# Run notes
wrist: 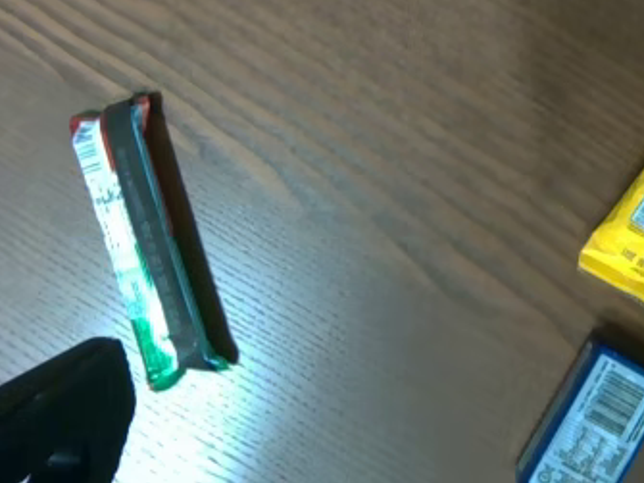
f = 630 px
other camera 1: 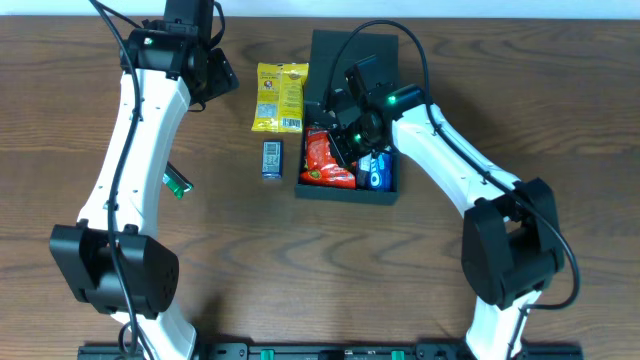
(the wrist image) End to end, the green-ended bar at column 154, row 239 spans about 13 centimetres.
